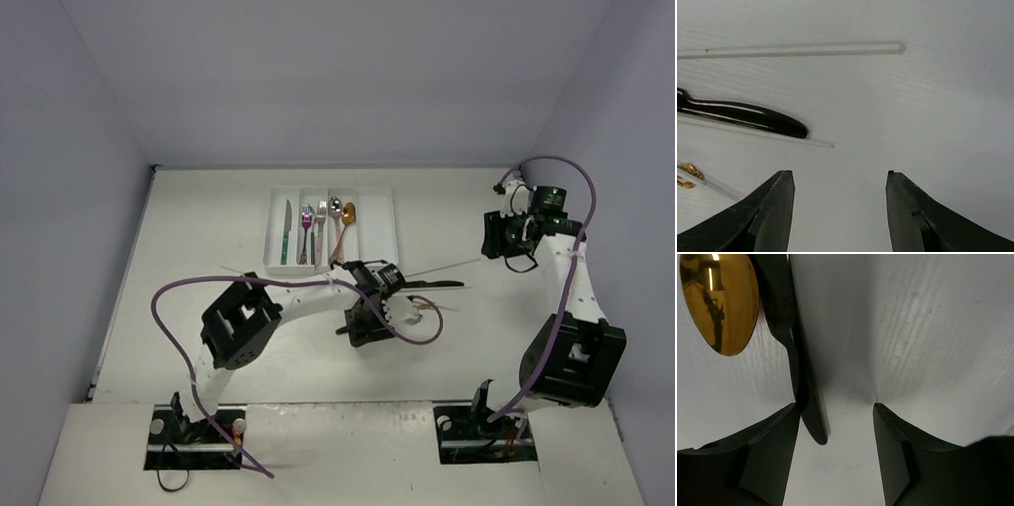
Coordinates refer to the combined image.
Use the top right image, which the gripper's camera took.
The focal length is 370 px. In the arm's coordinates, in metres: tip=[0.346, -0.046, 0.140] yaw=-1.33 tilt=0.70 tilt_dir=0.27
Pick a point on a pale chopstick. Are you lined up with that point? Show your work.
Pale chopstick: at (756, 48)
Spot straight below the gripper: (845, 127)
Error right in the image ≈ -0.067 m
Error up in the image ≈ 0.060 m
Image right, in the arm's axes = (cos(yaw), sin(yaw)) = (cos(-1.33), sin(-1.33)) = (0.238, -0.971)
Image up, in the arm's axes = (-sin(yaw), cos(yaw)) = (0.971, 0.238)
Move = error right · image right + error up · image up = -0.067 · (0.238, -0.971) + 0.060 · (0.971, 0.238) = (0.042, 0.079) m
Goal = tip + move = (0.346, -0.046) + (0.042, 0.079) = (0.388, 0.033) m
Length of the move = √(0.042² + 0.079²) = 0.089 m
Lined up (within 0.02 m)? 0.089 ≥ 0.02, so no
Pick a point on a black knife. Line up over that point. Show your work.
Black knife: at (683, 100)
Spot straight below the gripper: (845, 127)
Error right in the image ≈ -0.126 m
Error up in the image ≈ 0.022 m
Image right, in the arm's axes = (cos(yaw), sin(yaw)) = (cos(-1.33), sin(-1.33)) = (0.238, -0.971)
Image up, in the arm's axes = (-sin(yaw), cos(yaw)) = (0.971, 0.238)
Move = error right · image right + error up · image up = -0.126 · (0.238, -0.971) + 0.022 · (0.971, 0.238) = (-0.009, 0.128) m
Goal = tip + move = (0.346, -0.046) + (-0.009, 0.128) = (0.337, 0.082) m
Length of the move = √((-0.009)² + 0.128²) = 0.128 m
Lined up already (within 0.02 m)? 0.128 ≥ 0.02, so no
